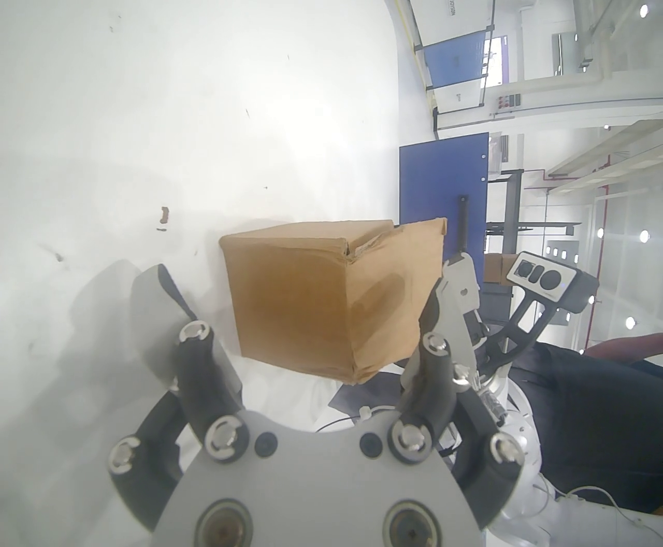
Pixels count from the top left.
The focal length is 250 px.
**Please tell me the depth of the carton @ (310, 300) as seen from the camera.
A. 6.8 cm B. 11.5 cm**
B

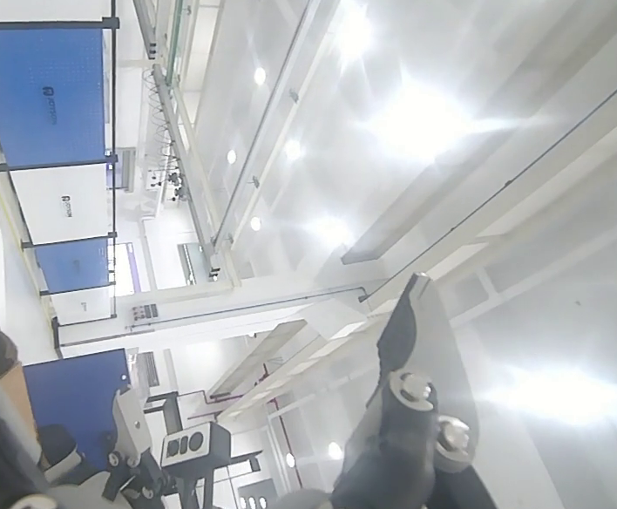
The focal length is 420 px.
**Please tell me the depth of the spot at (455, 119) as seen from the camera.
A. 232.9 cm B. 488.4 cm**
B

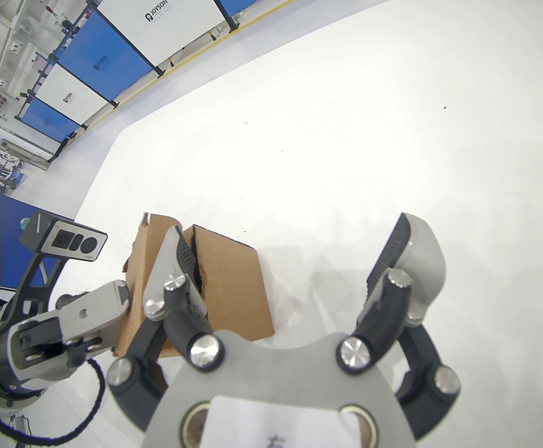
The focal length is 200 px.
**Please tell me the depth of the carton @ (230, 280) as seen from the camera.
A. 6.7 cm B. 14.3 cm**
B

